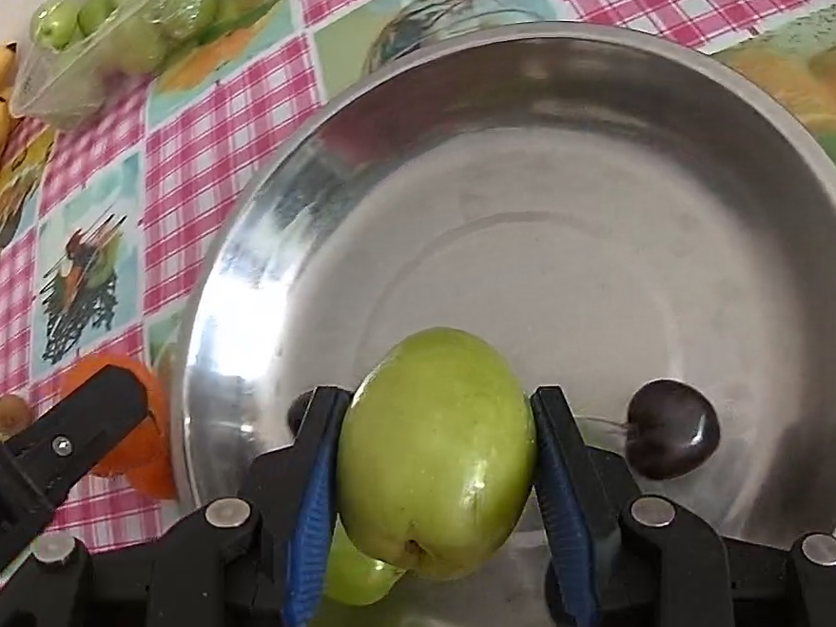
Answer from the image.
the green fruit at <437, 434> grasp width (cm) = 3.5
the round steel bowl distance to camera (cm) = 19.5
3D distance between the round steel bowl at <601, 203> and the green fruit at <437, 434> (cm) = 12.6
